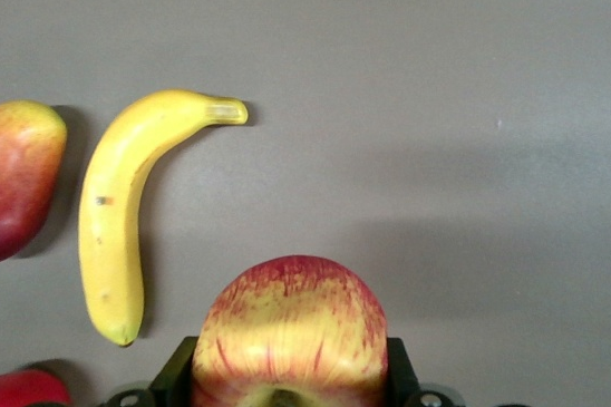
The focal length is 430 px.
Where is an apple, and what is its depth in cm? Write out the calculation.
Location: (290, 320)
Edges: (193, 362), (387, 362)
Size in pixels = 387 - 193 = 194 px
True size ~ 5.9 cm
Distance from the camera = focal length * true size / size in pixels = 430 * 5.9 / 194 = 13.1 cm
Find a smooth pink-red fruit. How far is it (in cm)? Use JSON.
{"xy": [9, 399], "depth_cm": 28.2}
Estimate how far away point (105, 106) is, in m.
0.31
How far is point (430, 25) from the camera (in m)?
0.30
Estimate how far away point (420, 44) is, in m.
0.30
